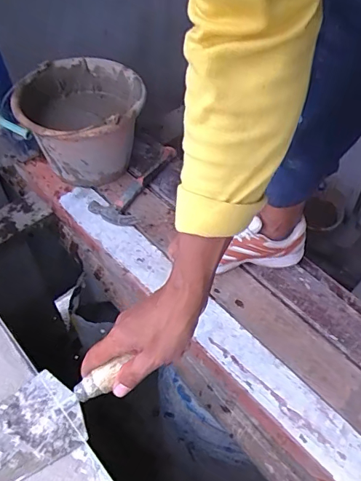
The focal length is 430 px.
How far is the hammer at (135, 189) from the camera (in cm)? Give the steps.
Edge pixels: (91, 212), (175, 150)
Real size parallel to the image plane ≈ 24.9 cm
Size in pixels = √((175 - 91)² + (212 - 150)²) = 104 px
Depth = focal length · real size / size in pixels = 430 · 24.9 / 104 = 103.0 cm
